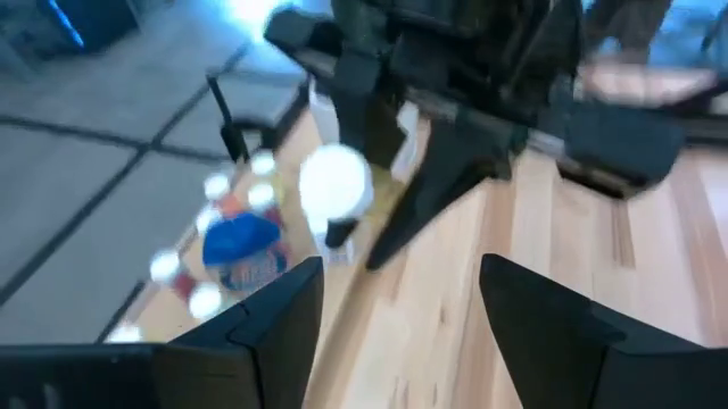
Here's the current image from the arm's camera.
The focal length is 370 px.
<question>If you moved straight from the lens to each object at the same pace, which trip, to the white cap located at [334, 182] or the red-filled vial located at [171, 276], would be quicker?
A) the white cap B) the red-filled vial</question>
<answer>A)</answer>
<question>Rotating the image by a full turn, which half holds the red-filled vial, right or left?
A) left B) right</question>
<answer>A)</answer>
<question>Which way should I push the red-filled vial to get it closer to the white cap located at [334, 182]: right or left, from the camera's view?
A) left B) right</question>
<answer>B)</answer>
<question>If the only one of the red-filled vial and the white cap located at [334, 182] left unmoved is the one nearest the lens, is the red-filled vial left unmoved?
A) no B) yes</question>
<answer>A)</answer>
